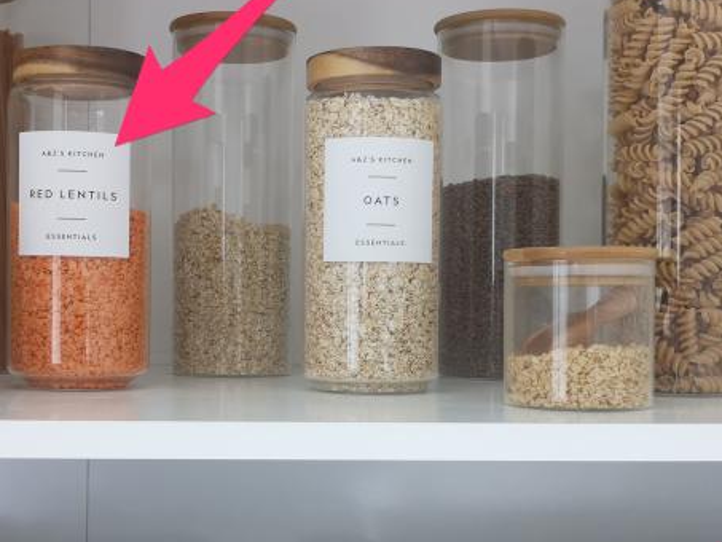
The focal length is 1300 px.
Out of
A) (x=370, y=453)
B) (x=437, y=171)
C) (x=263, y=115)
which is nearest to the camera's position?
(x=370, y=453)

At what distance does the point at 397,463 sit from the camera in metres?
1.28

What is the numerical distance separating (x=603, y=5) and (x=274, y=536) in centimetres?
61

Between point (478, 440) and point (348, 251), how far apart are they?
0.70 feet

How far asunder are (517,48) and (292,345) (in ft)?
1.14

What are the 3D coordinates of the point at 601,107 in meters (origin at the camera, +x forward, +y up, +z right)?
(1.27, 0.16, 0.23)

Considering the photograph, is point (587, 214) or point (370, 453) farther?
point (587, 214)

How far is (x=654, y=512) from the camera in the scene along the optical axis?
1276mm

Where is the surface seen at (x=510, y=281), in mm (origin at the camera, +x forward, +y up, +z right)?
(946, -8, 107)

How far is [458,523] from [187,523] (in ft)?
0.86

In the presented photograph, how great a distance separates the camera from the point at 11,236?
3.22 ft

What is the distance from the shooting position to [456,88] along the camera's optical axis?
1.19 m

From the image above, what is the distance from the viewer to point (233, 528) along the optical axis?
1.24m

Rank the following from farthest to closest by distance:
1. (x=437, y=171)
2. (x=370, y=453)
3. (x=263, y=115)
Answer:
(x=263, y=115)
(x=437, y=171)
(x=370, y=453)

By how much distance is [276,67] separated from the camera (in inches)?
46.2

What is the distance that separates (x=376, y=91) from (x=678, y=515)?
0.57 meters

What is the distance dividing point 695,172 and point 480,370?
0.79 ft

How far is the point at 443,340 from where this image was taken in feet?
3.69

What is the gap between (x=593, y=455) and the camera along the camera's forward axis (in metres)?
0.80

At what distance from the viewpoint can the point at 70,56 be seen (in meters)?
0.96

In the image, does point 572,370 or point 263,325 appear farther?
point 263,325

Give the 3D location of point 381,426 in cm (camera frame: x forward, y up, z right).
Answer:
(78, -9, 1)

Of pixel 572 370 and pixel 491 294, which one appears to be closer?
pixel 572 370
